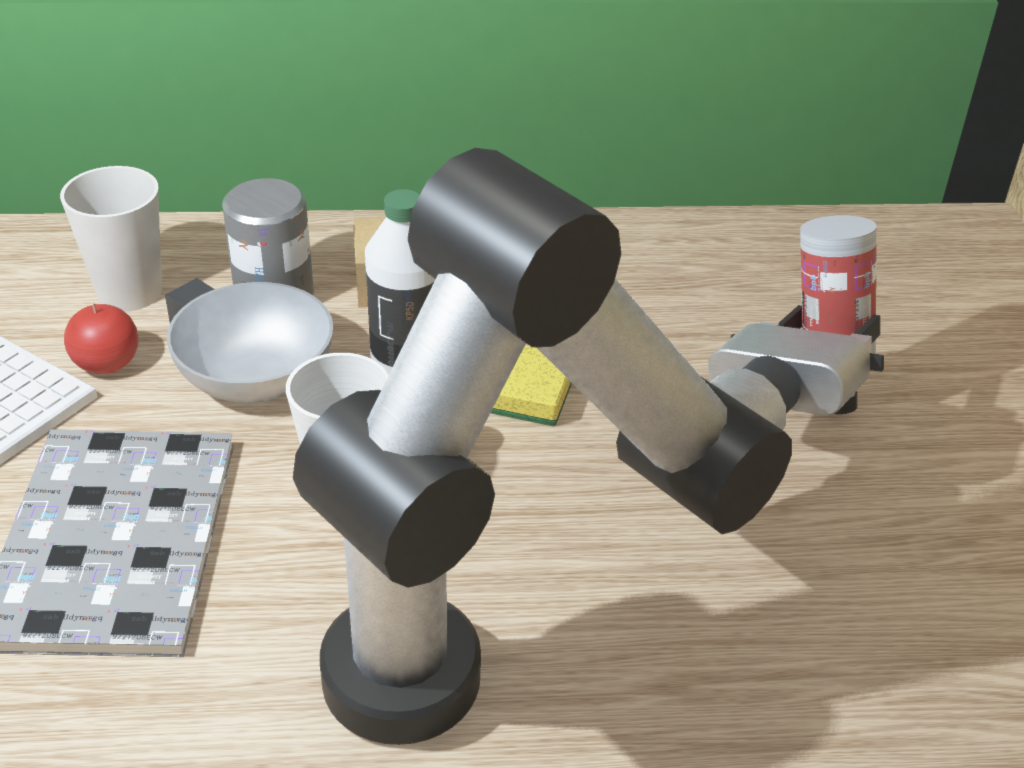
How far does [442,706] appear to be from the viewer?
85.4cm

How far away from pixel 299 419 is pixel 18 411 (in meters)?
0.271

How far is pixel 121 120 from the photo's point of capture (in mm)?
1494

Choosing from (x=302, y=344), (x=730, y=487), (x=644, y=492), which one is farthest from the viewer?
(x=302, y=344)

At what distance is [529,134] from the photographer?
1540mm

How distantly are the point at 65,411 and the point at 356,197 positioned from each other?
0.577 metres

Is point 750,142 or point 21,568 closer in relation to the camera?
point 21,568

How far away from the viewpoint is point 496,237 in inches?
27.69

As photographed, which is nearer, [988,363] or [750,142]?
[988,363]

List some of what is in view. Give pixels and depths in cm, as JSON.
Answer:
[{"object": "can", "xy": [268, 234], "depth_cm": 115.0}, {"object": "bottle", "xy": [838, 277], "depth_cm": 105.4}]

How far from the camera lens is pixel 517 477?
41.87 inches

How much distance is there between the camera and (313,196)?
1.576 metres

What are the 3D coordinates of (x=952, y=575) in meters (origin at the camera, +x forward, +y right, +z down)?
(0.996, 0.335, 0.146)

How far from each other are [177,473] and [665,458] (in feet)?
1.322

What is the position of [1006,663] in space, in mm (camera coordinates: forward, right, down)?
(934, 353, 199)

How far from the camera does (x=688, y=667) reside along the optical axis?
923 mm

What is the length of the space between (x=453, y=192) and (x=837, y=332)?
0.463m

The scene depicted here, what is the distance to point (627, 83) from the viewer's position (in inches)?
59.26
